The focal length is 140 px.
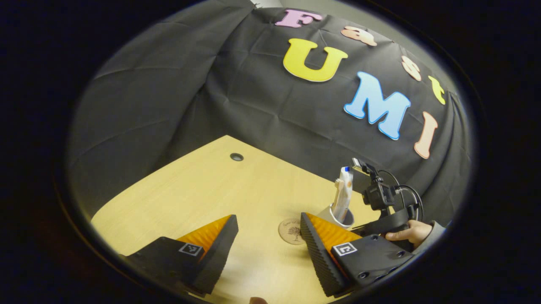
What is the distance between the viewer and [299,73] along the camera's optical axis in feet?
2.203

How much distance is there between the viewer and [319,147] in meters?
0.766

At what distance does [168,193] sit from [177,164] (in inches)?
5.39

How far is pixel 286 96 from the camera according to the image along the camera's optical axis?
2.415ft

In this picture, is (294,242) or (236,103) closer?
(294,242)

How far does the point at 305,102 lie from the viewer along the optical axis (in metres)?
0.718

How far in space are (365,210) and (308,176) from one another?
1.240ft

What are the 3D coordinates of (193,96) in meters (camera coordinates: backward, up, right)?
(-0.754, 0.460, -0.543)

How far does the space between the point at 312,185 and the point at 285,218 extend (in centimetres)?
29.4

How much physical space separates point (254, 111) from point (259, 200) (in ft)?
2.021

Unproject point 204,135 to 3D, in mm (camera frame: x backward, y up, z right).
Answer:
(-923, 166, -501)

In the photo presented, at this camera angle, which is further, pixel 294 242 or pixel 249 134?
pixel 249 134

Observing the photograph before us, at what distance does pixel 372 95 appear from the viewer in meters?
0.565

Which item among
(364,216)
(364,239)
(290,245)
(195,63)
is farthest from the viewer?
(195,63)

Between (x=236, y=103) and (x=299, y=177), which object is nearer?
(x=299, y=177)

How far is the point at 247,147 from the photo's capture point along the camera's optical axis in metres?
0.695

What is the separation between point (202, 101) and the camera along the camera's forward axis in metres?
0.840

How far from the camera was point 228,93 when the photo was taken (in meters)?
0.786

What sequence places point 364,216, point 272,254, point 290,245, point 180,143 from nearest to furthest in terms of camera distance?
point 272,254
point 290,245
point 364,216
point 180,143

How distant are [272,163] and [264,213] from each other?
0.330 meters

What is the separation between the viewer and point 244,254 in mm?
202

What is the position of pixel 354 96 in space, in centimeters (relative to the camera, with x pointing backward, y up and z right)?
(-61.5, 38.8, 48.8)

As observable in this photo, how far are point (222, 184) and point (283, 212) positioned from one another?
0.209m
